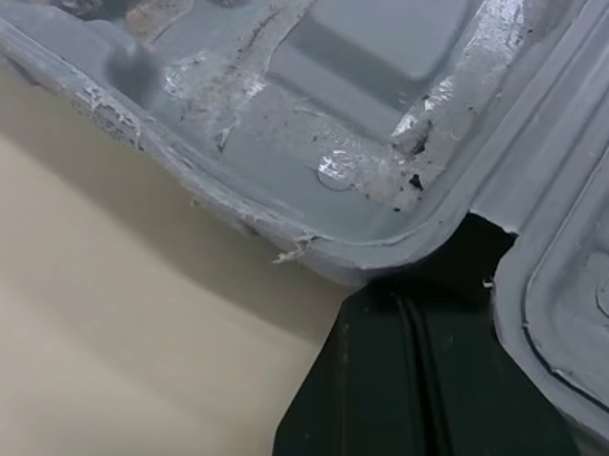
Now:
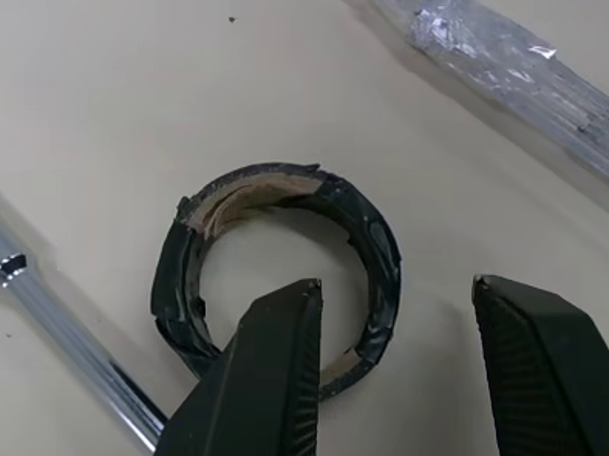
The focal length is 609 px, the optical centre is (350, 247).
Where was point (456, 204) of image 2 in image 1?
out of view
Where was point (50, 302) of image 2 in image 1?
out of view
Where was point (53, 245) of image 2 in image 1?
out of view
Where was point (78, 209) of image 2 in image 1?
out of view
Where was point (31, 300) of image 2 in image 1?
out of view
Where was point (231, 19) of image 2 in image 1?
out of view
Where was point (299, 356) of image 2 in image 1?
on the gripper
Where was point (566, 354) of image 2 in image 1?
on the gripper
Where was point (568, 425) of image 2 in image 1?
on the gripper
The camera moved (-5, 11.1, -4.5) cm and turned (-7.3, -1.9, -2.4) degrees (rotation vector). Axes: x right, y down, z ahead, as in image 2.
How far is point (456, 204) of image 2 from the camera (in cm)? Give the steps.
Match in image 1: out of view, so can't triangulate
Estimated depth ≈ 12.9 cm
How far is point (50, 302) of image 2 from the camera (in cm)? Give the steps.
Match in image 1: out of view, so can't triangulate
Estimated depth ≈ 11.9 cm
